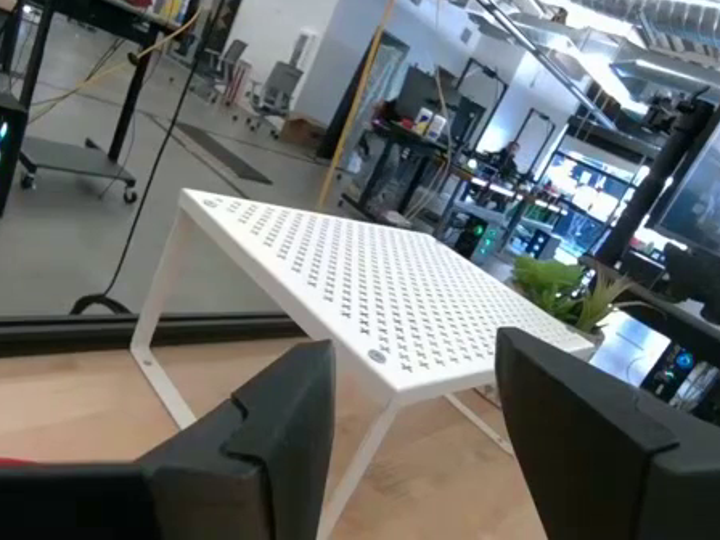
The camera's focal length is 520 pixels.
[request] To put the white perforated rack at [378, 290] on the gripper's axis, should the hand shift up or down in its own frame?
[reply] down
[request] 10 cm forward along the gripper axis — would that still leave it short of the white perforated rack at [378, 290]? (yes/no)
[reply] yes
